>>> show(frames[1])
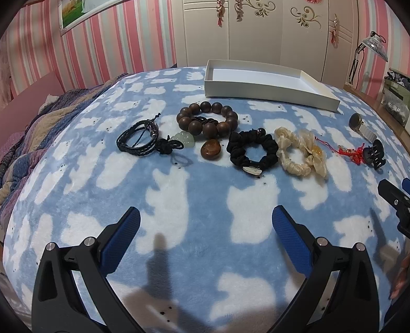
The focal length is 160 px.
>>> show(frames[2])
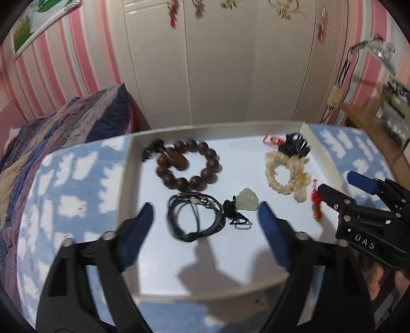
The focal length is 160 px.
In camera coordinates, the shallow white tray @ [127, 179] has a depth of 0.206 meters.
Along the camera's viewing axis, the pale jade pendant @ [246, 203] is 0.197 meters out.
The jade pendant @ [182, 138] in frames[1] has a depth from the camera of 0.208 meters.
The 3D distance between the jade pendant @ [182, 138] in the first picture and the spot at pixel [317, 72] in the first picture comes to 1.395 meters.
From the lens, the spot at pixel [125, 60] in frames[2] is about 0.680 meters away.
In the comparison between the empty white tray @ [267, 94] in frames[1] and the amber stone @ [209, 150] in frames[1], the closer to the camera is the amber stone.
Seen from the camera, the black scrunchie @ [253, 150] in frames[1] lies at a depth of 0.196 meters.
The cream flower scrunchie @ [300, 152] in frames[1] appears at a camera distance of 0.192 meters.
